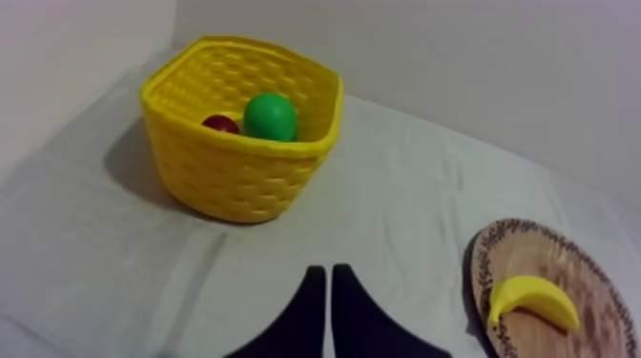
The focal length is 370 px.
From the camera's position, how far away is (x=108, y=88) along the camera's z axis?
0.46 metres

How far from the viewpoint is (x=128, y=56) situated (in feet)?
1.62

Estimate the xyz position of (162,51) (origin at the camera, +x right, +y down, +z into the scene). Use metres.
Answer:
(-0.288, -0.240, 0.601)

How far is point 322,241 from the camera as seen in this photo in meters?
0.36

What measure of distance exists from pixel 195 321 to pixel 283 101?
0.27 metres

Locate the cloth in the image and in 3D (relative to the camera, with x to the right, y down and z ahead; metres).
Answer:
(401, 200), at (0.100, 0.022, 0.450)

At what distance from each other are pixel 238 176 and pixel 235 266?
7.8cm

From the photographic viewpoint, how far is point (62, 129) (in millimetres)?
364

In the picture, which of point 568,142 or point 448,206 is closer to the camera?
point 448,206

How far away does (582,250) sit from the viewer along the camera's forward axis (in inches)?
18.24

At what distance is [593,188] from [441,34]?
1.699 ft

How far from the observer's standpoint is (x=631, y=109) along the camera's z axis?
22.64 inches

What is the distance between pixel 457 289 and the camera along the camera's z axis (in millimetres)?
353

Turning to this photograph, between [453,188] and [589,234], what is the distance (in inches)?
12.09

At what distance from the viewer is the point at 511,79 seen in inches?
23.47

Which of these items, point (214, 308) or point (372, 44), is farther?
point (372, 44)

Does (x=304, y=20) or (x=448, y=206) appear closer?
(x=448, y=206)

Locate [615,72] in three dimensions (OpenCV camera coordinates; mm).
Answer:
(598, -223, 543)
